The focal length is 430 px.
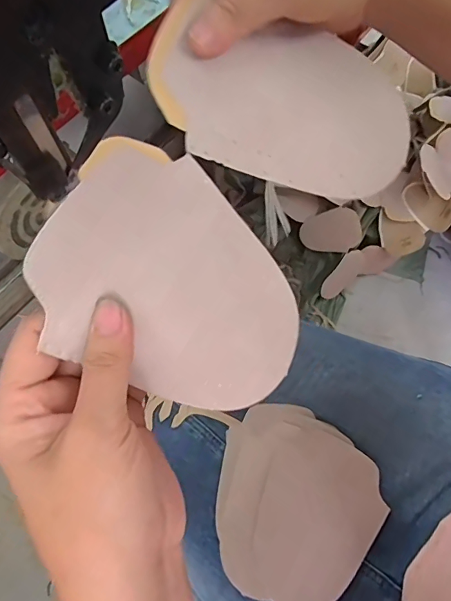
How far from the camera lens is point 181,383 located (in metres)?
0.204

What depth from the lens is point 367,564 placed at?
0.374 meters

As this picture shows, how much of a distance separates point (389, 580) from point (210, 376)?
275 millimetres

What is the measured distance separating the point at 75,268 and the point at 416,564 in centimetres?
33.6

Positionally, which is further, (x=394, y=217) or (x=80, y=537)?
(x=394, y=217)

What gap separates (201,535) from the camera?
410 millimetres

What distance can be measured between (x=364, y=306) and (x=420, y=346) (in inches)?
6.34

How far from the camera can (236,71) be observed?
20.4 centimetres

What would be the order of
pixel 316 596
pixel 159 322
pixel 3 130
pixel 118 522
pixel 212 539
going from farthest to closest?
pixel 212 539
pixel 316 596
pixel 159 322
pixel 118 522
pixel 3 130

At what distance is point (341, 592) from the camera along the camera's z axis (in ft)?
1.145

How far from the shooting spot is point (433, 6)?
8.02 inches

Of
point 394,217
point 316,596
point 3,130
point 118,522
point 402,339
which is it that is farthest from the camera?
point 402,339

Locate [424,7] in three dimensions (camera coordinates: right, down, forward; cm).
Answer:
(10.0, -14.8, 20.5)

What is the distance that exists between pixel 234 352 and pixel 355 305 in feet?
3.006

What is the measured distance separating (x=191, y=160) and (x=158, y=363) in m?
0.095

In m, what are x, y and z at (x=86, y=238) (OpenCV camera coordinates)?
(-0.054, -0.025, 0.169)

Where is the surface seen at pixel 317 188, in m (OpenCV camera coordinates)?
(0.047, -0.058, 0.217)

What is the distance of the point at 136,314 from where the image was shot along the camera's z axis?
0.626ft

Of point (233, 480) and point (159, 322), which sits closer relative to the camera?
point (159, 322)

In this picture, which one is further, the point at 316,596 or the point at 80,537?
the point at 316,596

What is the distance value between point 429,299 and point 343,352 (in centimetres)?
73.3

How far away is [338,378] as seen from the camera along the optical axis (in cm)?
43.4

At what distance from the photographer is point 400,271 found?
1.088 m
